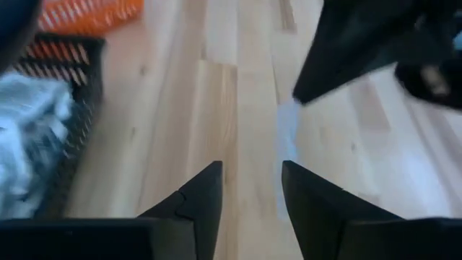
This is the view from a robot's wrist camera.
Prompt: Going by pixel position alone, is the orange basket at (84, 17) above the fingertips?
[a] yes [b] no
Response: [a] yes

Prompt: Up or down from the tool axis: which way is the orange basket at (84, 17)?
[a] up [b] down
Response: [a] up

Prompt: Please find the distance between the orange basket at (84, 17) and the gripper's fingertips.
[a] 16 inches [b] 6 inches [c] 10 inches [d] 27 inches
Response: [c] 10 inches

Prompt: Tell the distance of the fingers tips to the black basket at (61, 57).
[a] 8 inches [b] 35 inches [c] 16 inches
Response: [a] 8 inches

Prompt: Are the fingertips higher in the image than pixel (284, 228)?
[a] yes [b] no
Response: [a] yes

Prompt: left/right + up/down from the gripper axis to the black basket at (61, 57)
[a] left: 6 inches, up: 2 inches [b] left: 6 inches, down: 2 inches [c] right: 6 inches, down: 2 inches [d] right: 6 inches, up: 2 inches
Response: [a] left: 6 inches, up: 2 inches

